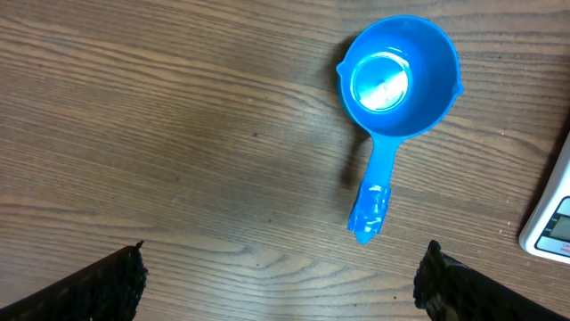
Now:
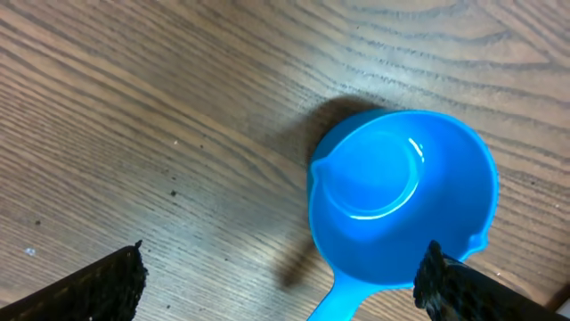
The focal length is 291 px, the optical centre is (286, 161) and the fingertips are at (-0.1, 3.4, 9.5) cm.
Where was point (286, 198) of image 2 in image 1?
[329, 117]
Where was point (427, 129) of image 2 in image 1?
[399, 34]
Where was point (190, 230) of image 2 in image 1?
[272, 158]
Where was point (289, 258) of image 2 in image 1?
[343, 160]
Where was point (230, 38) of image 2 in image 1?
[267, 25]
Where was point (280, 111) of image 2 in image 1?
[309, 60]
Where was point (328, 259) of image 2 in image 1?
[366, 127]
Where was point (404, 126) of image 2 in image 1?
[383, 37]
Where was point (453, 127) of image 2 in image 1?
[413, 23]
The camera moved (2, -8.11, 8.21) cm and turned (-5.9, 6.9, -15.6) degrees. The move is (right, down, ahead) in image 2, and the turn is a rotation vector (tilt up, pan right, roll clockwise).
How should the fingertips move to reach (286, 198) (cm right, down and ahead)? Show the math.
In image 1: (329, 117)
Lens distortion: small
Without the rotation = (329, 117) rotated by (5.9, -6.9, 15.6) degrees = (309, 96)
Parallax in y = 96 - 198 = -102 px
Pixels from centre = 96 - 161 = -65 px
Depth = (focal length * move down - pixels from centre * move ahead) / parallax = (291 * (-8.11) - (-65) * 8.21) / (-102) = (-2360.01 - (-533.65)) / (-102) = -1826.36 / (-102) = 17.9 cm
Right of the camera = (x - centre x) * depth / focal length = (286 - 286) * 17.9 / 291 = 0.0 cm
Down from the camera = (y - centre y) * depth / focal length = (198 - 161) * 17.9 / 291 = 2.3 cm
From the fingertips = (right, down, depth) - fingertips = (0.0, 2.3, 17.9) - (-0.1, 3.4, 9.5) = (0.1, -1.1, 8.4) cm
If I closed now, would that point be between the fingertips? no
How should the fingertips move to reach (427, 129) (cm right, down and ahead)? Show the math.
In image 1: (399, 34)
Lens distortion: small
Without the rotation = (399, 34) rotated by (5.9, -6.9, 15.6) degrees = (398, 35)
Parallax in y = 35 - 129 = -94 px
Pixels from centre = 35 - 161 = -126 px
Depth = (focal length * move down - pixels from centre * move ahead) / parallax = (291 * (-8.11) - (-126) * 8.21) / (-94) = (-2360.01 - (-1034.46)) / (-94) = -1325.55 / (-94) = 14.1 cm
Right of the camera = (x - centre x) * depth / focal length = (427 - 286) * 14.1 / 291 = 6.8 cm
Down from the camera = (y - centre y) * depth / focal length = (129 - 161) * 14.1 / 291 = -1.6 cm
From the fingertips = (right, down, depth) - fingertips = (6.8, -1.6, 14.1) - (-0.1, 3.4, 9.5) = (6.9, -5.0, 4.6) cm
If I closed now, would that point be between the fingertips? no
